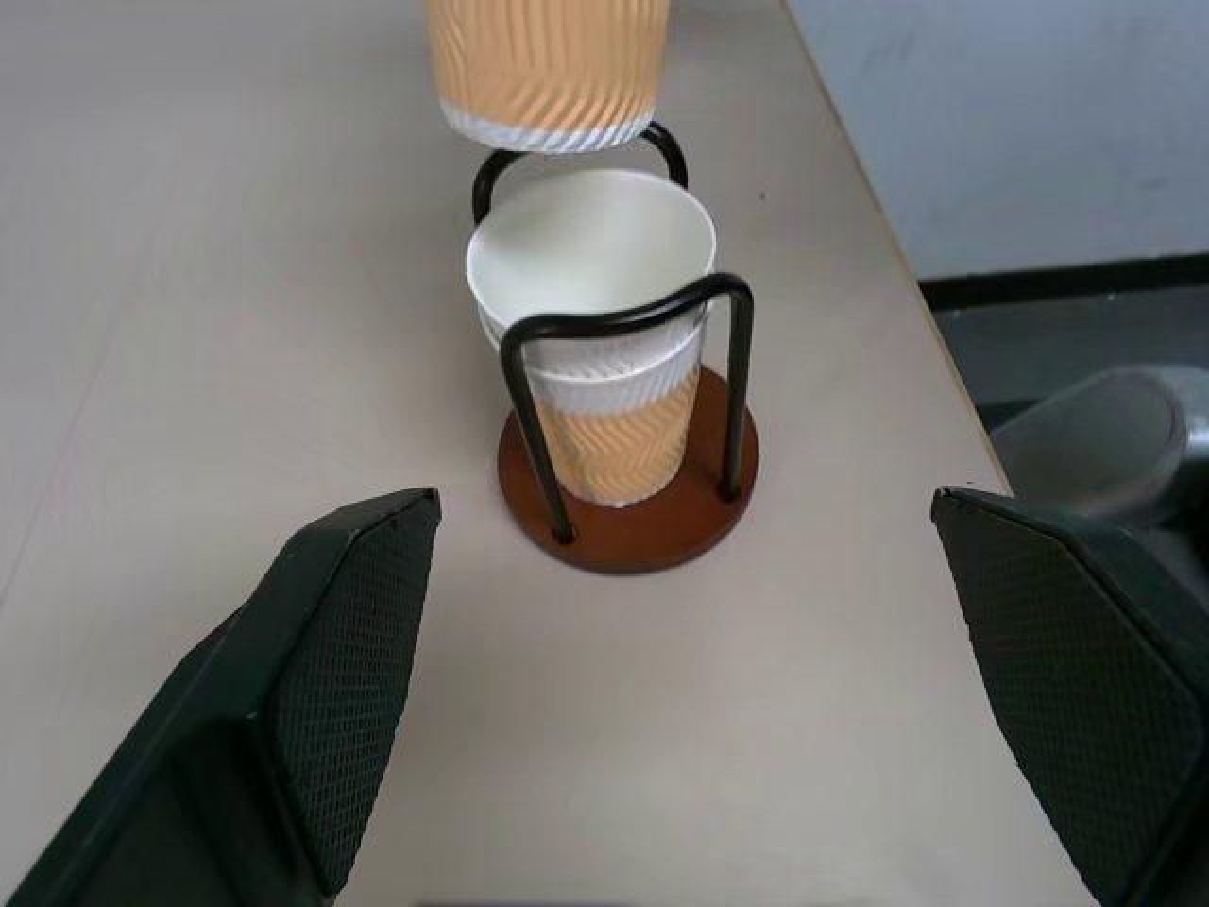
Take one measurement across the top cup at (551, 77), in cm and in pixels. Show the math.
Actual size: about 5.2 cm
Edge pixels: (437, 77), (660, 77)
Size in pixels = 660 - 437 = 223 px
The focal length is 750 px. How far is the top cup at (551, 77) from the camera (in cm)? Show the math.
Distance from the camera = focal length * actual size / size in pixels = 750 * 5.2 / 223 = 17.5 cm
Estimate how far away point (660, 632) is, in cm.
26.1
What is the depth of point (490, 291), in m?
0.223
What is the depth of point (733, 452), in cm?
25.0
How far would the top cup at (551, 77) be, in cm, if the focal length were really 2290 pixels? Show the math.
Distance from the camera = focal length * actual size / size in pixels = 2290 * 5.2 / 223 = 53.4 cm
